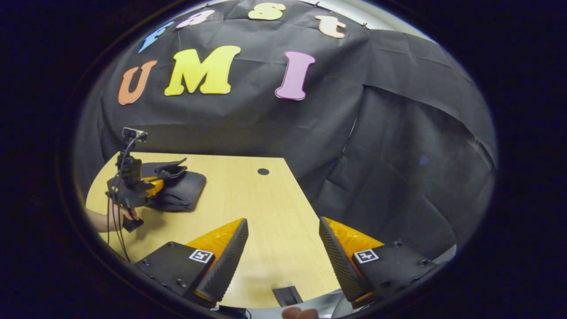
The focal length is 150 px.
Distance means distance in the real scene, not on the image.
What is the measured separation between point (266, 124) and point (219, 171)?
0.352 meters

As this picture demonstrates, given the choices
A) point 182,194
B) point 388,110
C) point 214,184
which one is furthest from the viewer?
point 388,110

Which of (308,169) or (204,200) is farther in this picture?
(308,169)

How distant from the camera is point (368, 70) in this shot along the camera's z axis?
0.563m

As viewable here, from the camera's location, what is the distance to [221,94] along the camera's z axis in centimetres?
52.3

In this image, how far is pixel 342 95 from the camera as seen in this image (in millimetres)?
680

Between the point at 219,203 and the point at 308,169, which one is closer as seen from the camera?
the point at 219,203

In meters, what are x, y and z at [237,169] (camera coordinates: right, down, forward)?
(-0.221, 0.034, 0.631)

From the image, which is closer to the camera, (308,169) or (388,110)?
(388,110)

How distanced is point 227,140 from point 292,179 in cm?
40.2

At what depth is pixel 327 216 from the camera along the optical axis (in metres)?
1.058

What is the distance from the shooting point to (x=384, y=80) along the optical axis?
51.9cm

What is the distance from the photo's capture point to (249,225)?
14.81 inches

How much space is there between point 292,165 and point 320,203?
0.474m

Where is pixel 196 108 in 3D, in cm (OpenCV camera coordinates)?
(-41.2, -29.2, 51.9)

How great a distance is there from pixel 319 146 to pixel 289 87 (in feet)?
1.452

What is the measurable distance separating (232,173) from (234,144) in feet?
0.661

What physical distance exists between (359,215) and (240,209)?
32.67 inches

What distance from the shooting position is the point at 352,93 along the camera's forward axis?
2.210ft

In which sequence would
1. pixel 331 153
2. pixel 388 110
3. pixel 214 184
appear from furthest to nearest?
pixel 331 153, pixel 388 110, pixel 214 184

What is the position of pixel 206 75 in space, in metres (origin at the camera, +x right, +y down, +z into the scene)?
(-0.353, -0.448, 0.442)

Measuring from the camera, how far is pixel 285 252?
1.026ft

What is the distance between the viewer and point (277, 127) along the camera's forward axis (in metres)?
0.726
